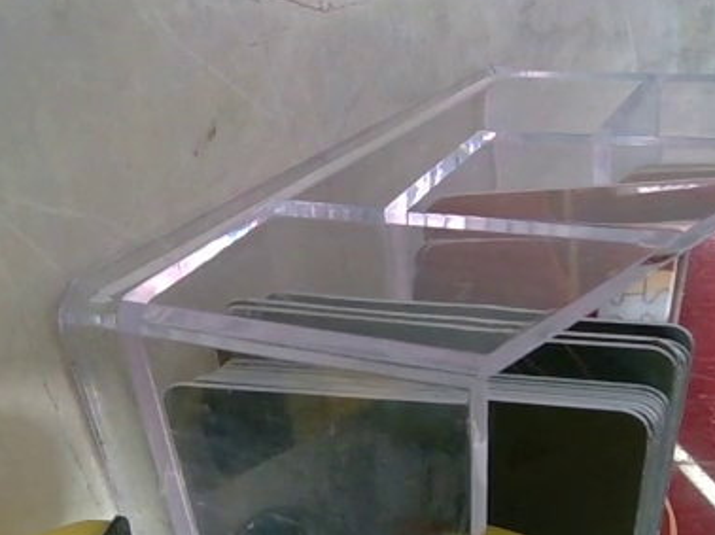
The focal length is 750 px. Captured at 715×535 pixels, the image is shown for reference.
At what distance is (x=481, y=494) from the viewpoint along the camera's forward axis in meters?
0.085

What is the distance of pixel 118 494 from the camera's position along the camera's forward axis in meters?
0.099

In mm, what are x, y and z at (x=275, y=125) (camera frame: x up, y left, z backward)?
(20, 12, -105)

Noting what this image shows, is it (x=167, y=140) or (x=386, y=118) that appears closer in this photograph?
(x=167, y=140)

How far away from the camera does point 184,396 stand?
3.55 inches

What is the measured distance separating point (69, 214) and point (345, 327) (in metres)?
0.036

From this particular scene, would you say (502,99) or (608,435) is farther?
(502,99)

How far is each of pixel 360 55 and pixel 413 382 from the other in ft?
0.184

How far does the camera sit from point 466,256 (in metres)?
0.103

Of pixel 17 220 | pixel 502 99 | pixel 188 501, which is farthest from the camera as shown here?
pixel 502 99

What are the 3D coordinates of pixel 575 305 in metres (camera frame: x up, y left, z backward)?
(-0.004, -0.025, -0.089)

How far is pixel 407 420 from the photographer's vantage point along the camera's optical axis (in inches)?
3.24

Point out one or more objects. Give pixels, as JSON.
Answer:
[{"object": "clear box", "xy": [305, 212]}]

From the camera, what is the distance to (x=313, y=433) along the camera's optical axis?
8.7cm

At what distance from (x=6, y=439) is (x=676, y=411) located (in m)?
0.078

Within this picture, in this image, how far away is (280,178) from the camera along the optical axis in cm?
10.8

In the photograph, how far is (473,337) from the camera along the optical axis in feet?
0.285

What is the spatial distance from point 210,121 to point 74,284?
2.7 cm
